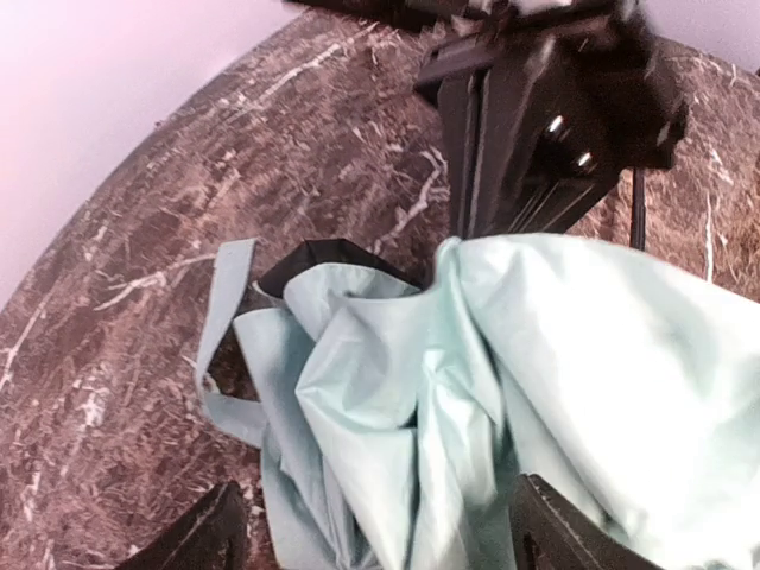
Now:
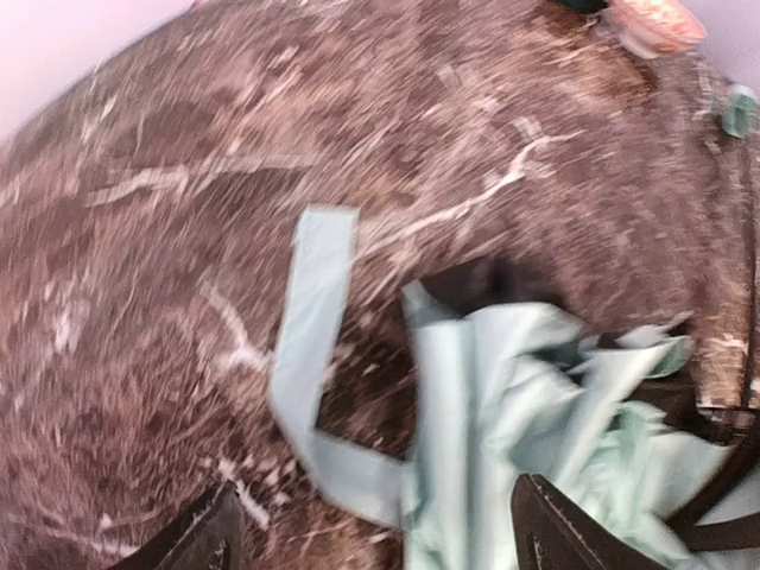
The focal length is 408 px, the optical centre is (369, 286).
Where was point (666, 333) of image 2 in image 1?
hidden
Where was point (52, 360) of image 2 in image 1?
[86, 431]
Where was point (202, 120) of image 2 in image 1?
[172, 226]
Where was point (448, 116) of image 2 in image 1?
[362, 168]
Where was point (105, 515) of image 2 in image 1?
[132, 546]
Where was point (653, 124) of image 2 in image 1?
hidden
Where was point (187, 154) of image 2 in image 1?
[163, 257]
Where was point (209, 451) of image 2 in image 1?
[202, 480]
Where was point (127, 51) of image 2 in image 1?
[109, 180]
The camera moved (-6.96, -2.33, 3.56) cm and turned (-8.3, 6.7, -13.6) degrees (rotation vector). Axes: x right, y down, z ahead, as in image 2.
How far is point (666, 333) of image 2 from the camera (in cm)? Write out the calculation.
Match in image 1: hidden, so can't triangulate
Estimated depth ≈ 20.6 cm
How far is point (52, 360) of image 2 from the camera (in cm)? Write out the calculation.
Match in image 1: (86, 431)
Lens distortion: too large to triangulate
Estimated depth ≈ 18.8 cm
